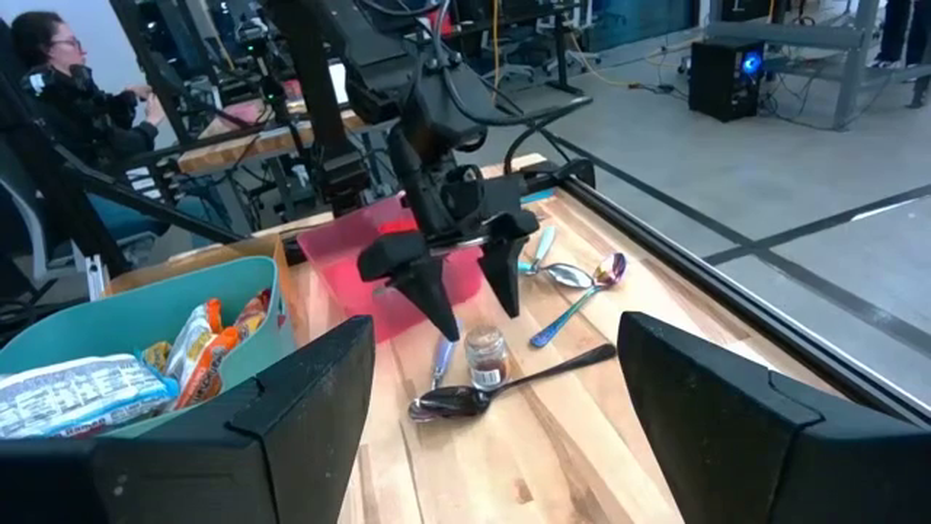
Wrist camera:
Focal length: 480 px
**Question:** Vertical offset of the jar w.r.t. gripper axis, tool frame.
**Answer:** 7.5 inches down

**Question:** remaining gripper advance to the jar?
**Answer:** 12.2 inches

